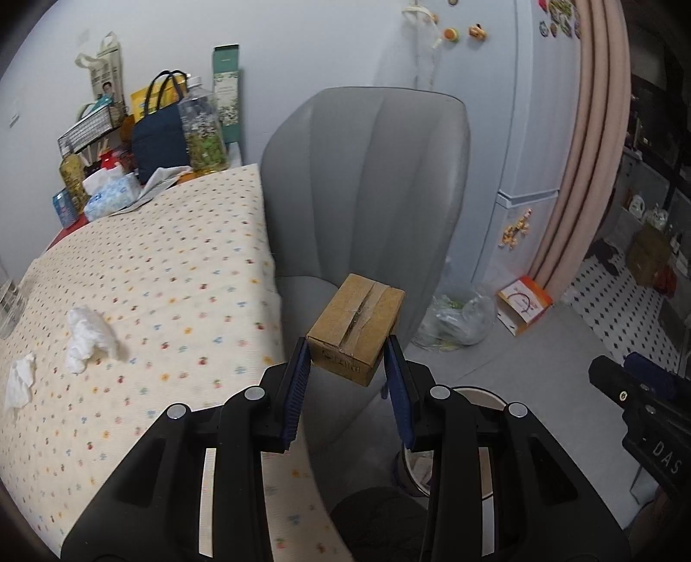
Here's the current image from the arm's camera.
1. Could you figure out which of the small cardboard box at (346, 338) and the dotted cloth at (178, 274) is farther away?
The dotted cloth
2. What does the small cardboard box at (346, 338) measure across?
Around 3.1 cm
3. length the small cardboard box at (346, 338) please
Around 4.9 cm
